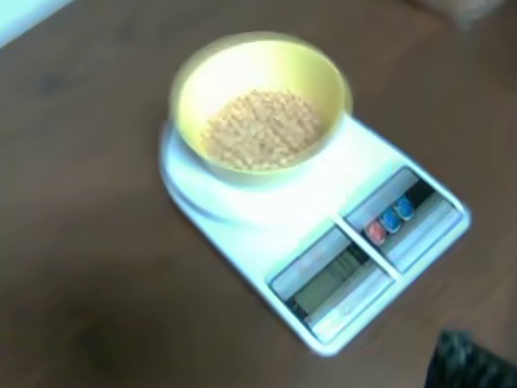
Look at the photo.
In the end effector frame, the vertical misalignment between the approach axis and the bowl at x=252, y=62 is 0.4 centimetres up.
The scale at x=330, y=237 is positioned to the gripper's right.
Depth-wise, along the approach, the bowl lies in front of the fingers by 30.4 centimetres.
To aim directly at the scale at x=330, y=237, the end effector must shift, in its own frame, down.
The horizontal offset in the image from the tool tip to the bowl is 3.3 centimetres right.
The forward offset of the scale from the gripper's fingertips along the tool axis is 21.6 centimetres.
